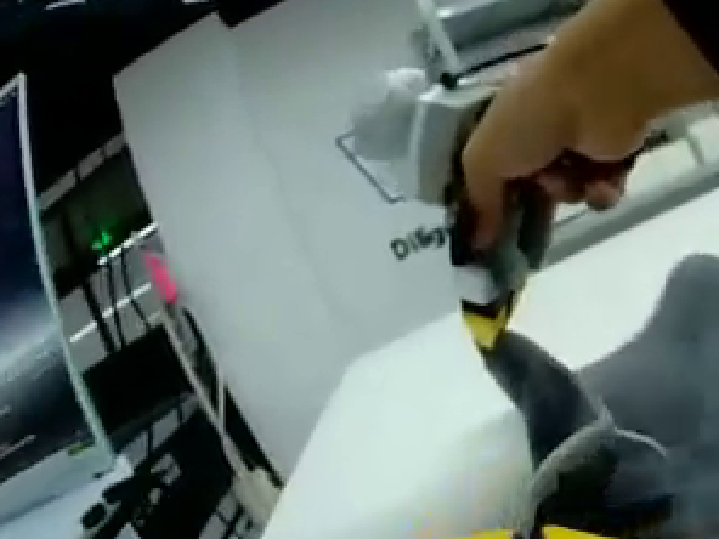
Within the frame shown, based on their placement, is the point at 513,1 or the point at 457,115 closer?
the point at 457,115

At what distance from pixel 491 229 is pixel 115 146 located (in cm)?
355.0

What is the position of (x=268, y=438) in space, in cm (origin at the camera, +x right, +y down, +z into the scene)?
(-50.9, 84.8, 256.9)

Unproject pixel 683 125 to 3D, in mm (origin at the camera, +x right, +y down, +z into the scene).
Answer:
(1761, -864, 2406)

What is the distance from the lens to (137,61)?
8.659ft

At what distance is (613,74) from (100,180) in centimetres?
366.6

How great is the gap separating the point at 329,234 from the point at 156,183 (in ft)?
3.281

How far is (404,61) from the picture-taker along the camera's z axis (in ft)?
8.848

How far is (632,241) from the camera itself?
85.3 centimetres

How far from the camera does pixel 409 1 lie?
2.693m

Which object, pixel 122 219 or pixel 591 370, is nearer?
pixel 591 370

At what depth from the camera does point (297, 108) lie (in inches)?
108.00

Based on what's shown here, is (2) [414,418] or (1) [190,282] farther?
(1) [190,282]

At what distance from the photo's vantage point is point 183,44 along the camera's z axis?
2627 millimetres

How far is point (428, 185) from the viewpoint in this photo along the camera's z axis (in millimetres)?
276

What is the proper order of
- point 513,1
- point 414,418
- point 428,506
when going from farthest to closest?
1. point 513,1
2. point 414,418
3. point 428,506

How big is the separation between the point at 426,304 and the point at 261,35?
1.818 meters

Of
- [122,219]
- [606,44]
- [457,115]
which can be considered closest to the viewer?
[606,44]

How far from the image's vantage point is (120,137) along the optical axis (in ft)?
10.527

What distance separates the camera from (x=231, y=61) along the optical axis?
2.613 metres

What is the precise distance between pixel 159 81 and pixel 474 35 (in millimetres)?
1738

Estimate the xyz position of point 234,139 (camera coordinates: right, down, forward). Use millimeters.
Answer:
(-682, -665, 2602)

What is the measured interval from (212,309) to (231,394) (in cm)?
43.7
